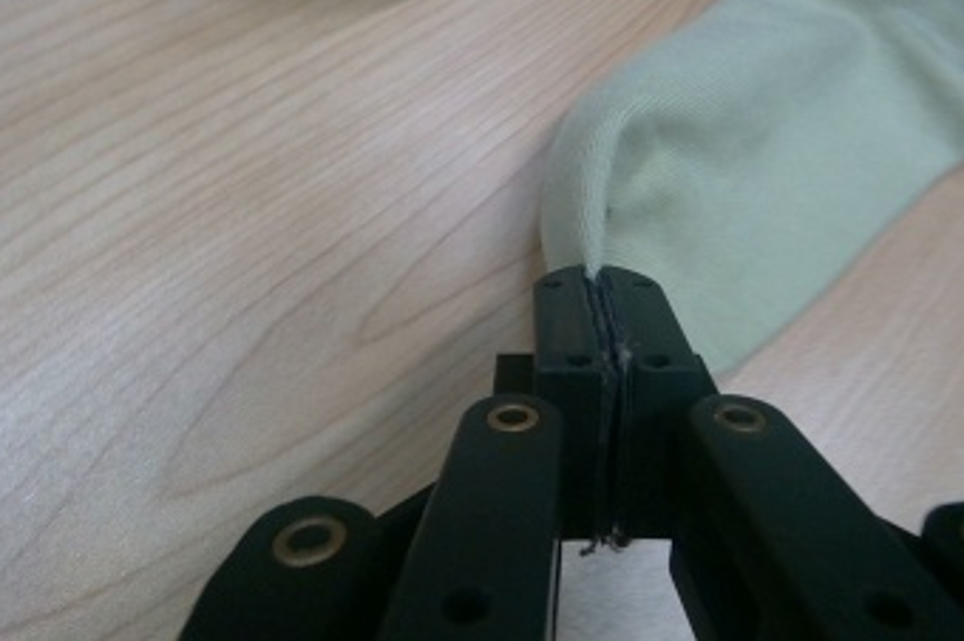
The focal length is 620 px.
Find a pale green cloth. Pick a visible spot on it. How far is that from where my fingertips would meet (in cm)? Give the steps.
Where the fingertips would meet: pixel (585, 342), depth: about 11.4 cm
Pale green cloth: pixel (744, 154), depth: about 14.1 cm
Ahead = object depth - fingertip depth = 14.1 - 11.4 = 2.7 cm
Right of the fingertips: about 3.9 cm
Down from the fingertips: about -4.1 cm
Straight-line distance = sqrt(ahead^2 + right^2 + down^2) = sqrt(2.7^2 + 3.9^2 + (-4.1)^2) = 6.3 cm
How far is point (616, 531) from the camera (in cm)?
8.2
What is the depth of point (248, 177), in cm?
12.4
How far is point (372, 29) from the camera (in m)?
0.144
